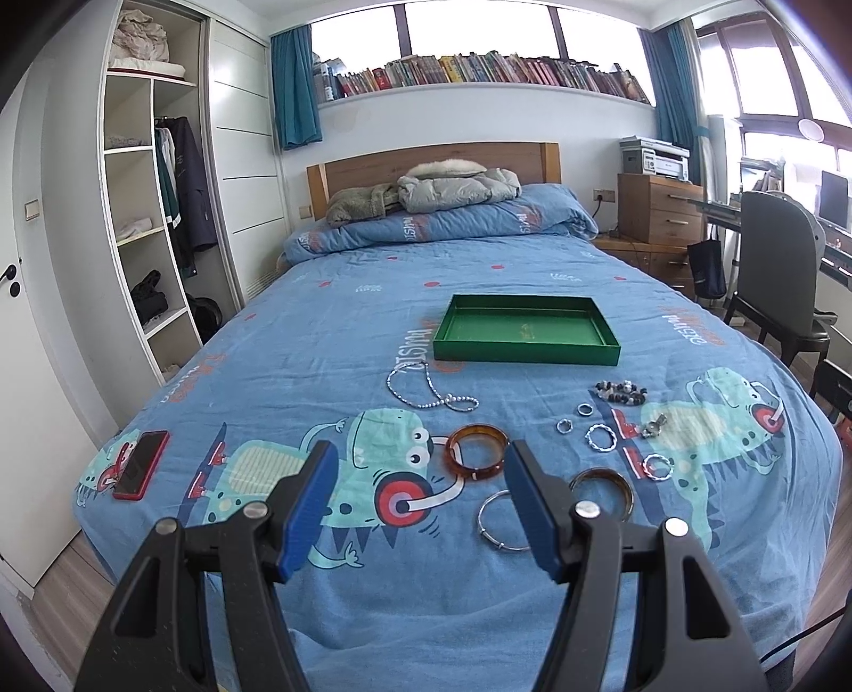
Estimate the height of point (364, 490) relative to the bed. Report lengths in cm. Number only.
0.0
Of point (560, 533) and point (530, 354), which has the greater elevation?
point (560, 533)
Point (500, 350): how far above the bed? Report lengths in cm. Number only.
2.2
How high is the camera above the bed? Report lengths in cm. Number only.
28.8
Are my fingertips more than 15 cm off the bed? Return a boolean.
true
